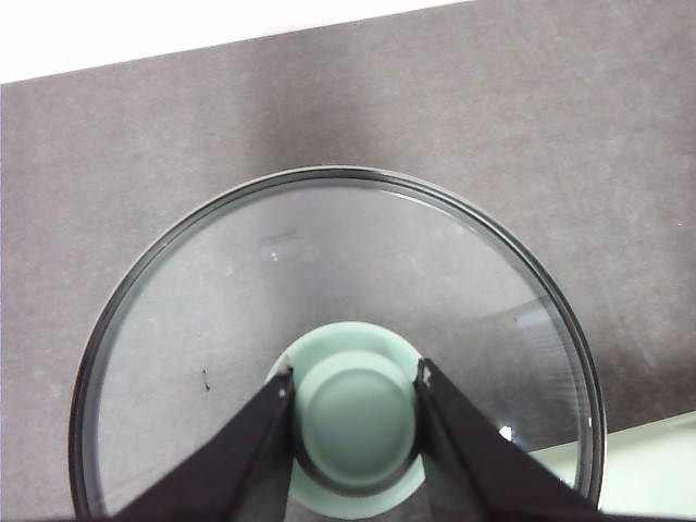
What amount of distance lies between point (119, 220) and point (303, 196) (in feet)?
0.89

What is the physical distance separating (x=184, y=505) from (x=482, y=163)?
0.38 meters

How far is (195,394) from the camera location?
0.35 metres

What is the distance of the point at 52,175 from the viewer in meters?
0.40

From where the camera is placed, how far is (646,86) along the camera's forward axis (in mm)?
432

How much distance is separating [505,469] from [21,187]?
438 mm

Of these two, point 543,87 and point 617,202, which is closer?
point 617,202

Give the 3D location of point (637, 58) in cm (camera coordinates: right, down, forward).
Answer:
(25.0, -18.1, 44.1)

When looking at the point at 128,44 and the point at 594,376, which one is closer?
the point at 594,376

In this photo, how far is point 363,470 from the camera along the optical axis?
101mm

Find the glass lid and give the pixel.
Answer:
[326,261]

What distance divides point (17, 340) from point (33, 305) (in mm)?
27

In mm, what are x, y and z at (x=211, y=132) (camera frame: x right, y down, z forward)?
(-120, -108, 411)

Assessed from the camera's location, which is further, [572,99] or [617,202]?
[572,99]

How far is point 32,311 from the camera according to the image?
0.36 metres

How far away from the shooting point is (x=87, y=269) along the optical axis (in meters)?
0.38

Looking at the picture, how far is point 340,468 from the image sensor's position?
0.10 meters

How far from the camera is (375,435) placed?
103mm
